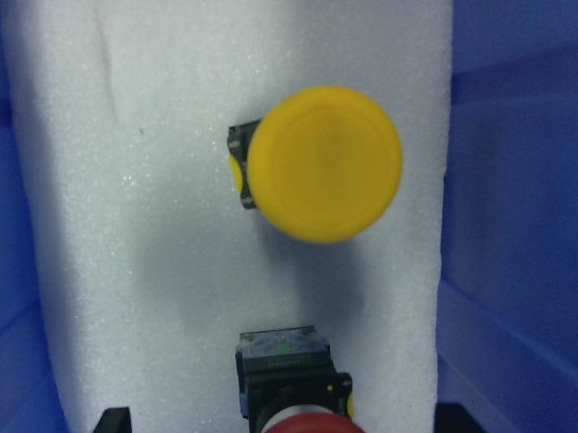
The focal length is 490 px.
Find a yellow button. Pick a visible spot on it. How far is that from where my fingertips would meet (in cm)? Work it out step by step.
Where the fingertips would meet: at (278, 417), depth ≈ 16.0 cm
Yellow button: at (326, 161), depth ≈ 11.9 cm
Ahead = object depth − fingertip depth = 11.9 − 16.0 = -4.1 cm
Right of the fingertips ≈ 0.8 cm
Down from the fingertips ≈ -7.7 cm
Total distance = √(ahead² + right² + down²) = √((-4.1)² + 0.8² + (-7.7)²) = 8.8 cm
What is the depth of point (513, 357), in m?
0.158
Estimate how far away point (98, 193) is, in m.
0.198
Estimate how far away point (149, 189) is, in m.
0.198
